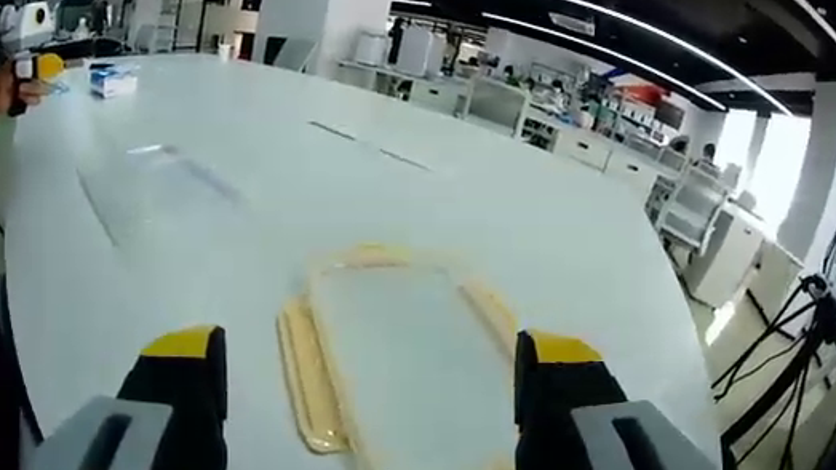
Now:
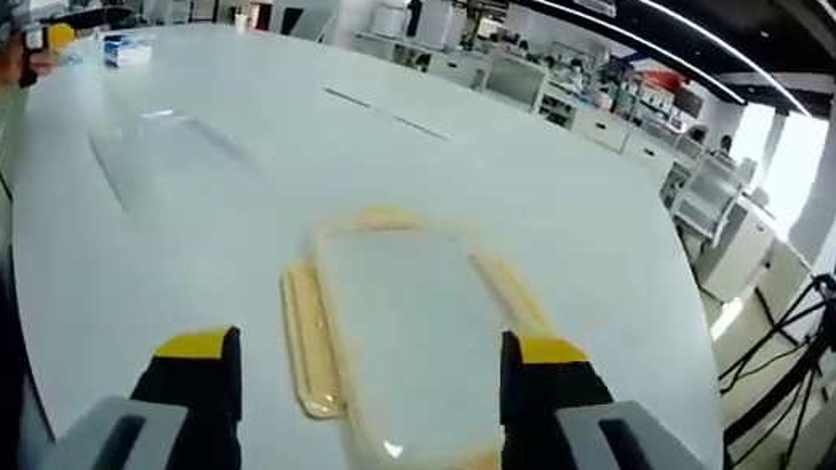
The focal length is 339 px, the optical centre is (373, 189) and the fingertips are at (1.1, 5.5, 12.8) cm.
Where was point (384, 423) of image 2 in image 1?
[384, 453]
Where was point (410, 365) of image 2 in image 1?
[406, 398]
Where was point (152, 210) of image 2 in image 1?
[142, 247]
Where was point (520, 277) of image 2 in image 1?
[508, 305]
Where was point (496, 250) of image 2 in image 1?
[485, 281]
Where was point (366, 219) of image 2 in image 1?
[359, 257]
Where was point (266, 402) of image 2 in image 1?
[267, 436]
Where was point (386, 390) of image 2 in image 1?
[385, 423]
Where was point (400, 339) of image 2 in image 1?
[396, 374]
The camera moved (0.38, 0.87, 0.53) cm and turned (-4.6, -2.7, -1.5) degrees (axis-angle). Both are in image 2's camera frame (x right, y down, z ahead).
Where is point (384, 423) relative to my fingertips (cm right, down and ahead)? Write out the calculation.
In image 1: (384, 453)
Lens distortion: too large to triangulate
Depth by eye ≈ 14.0 cm
Right of the camera ≈ 0.5 cm
Down from the camera ≈ 11.8 cm
From the fingertips = (right, down, depth) - fingertips = (0.5, 11.8, 14.0) - (1.1, 5.5, 12.8) = (-0.6, 6.3, 1.2) cm
Would the fingertips close on that exact spot? no
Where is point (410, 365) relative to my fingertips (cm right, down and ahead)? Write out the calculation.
In image 1: (406, 398)
Lens distortion: too large to triangulate
Depth by eye ≈ 17.5 cm
Right of the camera ≈ 2.1 cm
Down from the camera ≈ 10.1 cm
From the fingertips = (right, down, depth) - fingertips = (2.1, 10.1, 17.5) - (1.1, 5.5, 12.8) = (1.0, 4.6, 4.7) cm
Would the fingertips close on that exact spot? no
